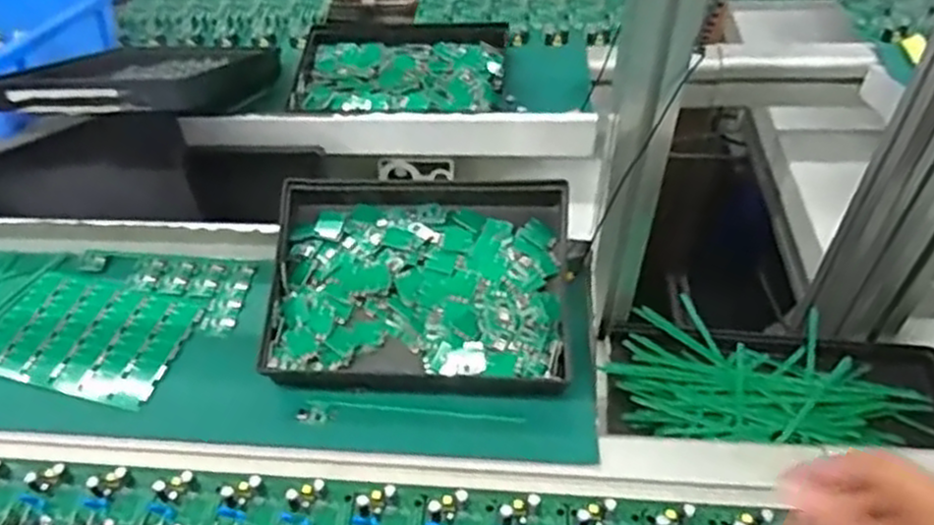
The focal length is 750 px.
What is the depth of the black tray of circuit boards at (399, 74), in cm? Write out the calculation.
Opposite edges: (297, 69), (503, 69)
True size ≈ 22.9 cm
Size in the image = 503 − 297 = 206 px
Depth = focal length × true size ÷ size in the image = 750 × 22.9 ÷ 206 = 83.4 cm
